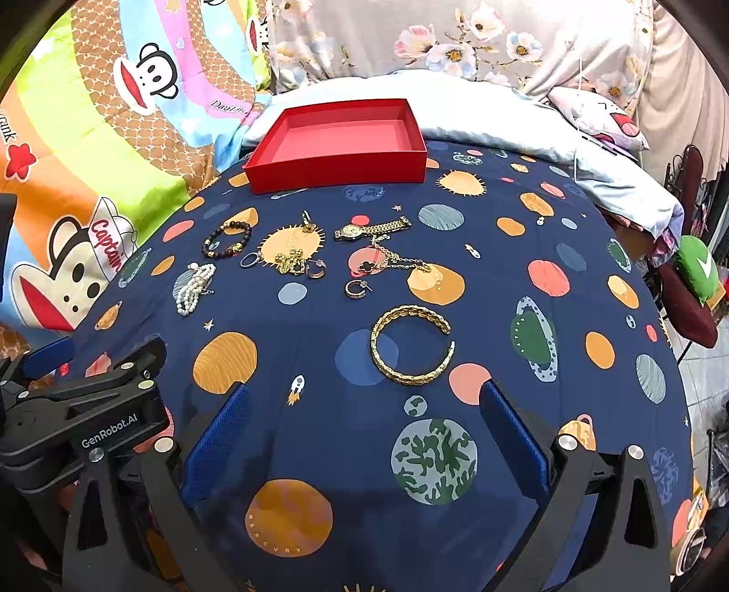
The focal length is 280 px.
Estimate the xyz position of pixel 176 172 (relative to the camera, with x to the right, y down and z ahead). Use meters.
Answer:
(-0.343, -0.243, 0.383)

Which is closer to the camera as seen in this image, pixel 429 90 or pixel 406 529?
pixel 406 529

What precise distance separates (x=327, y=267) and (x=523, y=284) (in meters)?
0.18

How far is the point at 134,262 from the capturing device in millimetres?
284

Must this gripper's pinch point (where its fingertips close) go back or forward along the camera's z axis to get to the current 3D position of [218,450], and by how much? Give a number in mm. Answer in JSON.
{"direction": "back", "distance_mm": 53}

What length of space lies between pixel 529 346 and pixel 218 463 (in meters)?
0.21

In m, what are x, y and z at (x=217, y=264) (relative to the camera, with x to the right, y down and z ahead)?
(-0.155, -0.044, 0.264)

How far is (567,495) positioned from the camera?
44mm

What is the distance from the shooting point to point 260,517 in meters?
0.12

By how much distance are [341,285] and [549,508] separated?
21.4 cm

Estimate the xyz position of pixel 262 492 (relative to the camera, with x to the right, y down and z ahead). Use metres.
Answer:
(-0.060, 0.108, 0.130)

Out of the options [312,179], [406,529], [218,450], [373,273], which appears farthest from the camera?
[312,179]

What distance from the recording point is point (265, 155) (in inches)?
15.29

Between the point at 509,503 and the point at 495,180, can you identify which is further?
the point at 495,180

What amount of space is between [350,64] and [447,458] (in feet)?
4.67

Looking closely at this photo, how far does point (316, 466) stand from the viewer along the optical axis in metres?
0.14

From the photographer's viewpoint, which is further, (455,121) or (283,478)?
(455,121)

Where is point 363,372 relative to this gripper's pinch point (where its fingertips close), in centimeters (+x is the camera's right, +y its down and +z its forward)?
(-0.3, 0.7, 5.4)

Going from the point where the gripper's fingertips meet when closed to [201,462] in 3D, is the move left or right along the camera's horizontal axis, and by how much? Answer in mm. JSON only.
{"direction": "left", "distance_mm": 51}

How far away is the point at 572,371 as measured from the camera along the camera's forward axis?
0.17m

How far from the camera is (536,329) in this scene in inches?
7.60

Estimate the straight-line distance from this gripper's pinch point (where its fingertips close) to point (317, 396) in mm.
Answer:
57

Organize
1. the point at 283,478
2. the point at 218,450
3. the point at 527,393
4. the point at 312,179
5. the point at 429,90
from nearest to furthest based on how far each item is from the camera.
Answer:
the point at 218,450 → the point at 283,478 → the point at 527,393 → the point at 312,179 → the point at 429,90

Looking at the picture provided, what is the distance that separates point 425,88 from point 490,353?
111.7 cm

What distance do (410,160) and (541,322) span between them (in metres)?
0.25

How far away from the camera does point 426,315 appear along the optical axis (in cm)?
20.8

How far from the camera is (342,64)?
3.032ft
